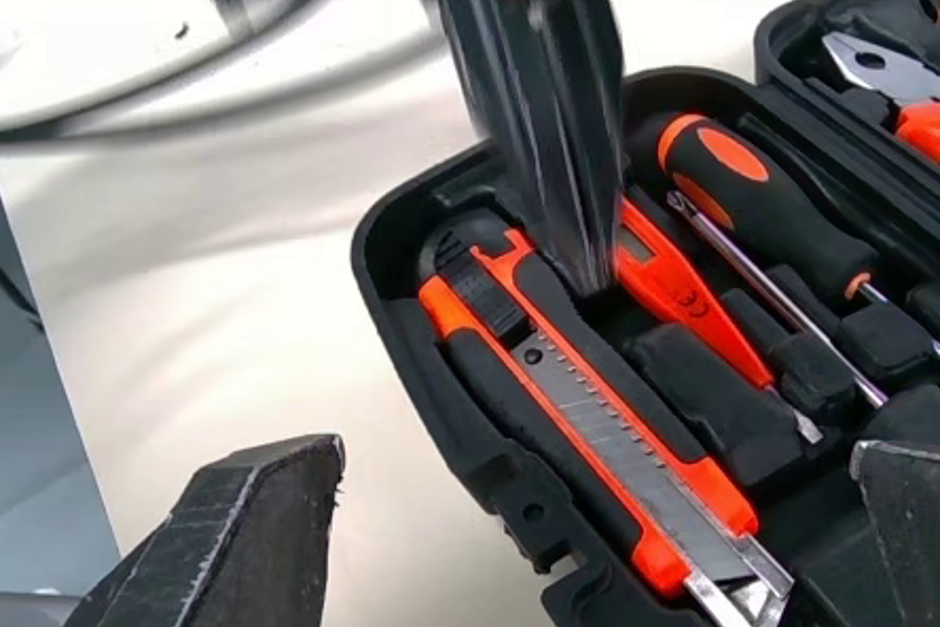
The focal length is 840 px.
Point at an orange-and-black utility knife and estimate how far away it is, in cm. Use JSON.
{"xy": [608, 445], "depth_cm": 20.2}
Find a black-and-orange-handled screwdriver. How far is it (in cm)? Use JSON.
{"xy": [778, 212], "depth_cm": 23.8}
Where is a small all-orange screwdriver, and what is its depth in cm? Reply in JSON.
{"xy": [672, 284], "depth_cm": 23.0}
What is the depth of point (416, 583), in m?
0.212
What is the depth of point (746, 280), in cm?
23.3
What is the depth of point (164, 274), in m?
0.286
